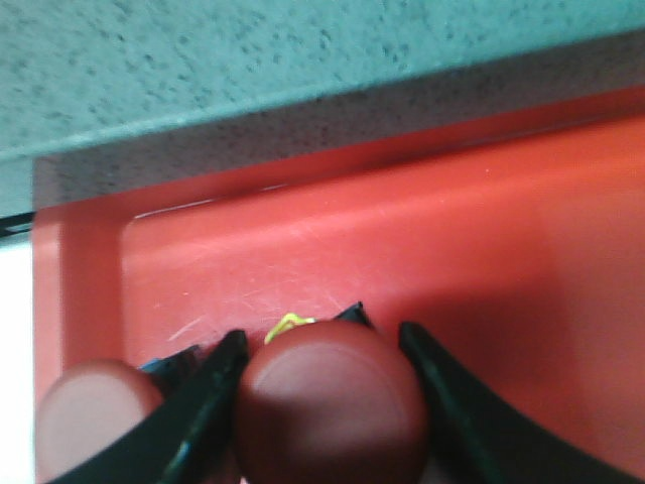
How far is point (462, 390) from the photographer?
0.272 feet

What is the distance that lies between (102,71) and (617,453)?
216 millimetres

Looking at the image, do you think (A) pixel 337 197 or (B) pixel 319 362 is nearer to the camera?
(B) pixel 319 362

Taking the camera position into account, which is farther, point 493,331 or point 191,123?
point 493,331

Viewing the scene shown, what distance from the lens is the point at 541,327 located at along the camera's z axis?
0.644 feet

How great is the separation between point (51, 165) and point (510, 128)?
0.558 ft

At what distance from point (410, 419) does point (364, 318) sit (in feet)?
0.384

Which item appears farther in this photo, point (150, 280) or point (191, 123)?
point (150, 280)

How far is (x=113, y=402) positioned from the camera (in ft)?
0.446

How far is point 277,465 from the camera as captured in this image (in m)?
0.080

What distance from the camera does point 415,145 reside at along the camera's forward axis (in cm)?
21.0

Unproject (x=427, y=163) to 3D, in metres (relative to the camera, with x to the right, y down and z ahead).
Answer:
(0.048, -0.029, 0.218)

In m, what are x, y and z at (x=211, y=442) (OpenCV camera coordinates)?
(-0.016, 0.032, 0.075)

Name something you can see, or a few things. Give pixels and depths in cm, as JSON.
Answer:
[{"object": "red tray", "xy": [484, 232], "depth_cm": 20.8}, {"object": "red button", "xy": [328, 404], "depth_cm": 8.2}]

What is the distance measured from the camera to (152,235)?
229 mm

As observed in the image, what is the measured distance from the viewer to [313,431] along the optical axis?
0.081 metres

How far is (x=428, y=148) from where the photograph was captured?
21.5 cm

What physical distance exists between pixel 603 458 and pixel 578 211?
9.4 cm
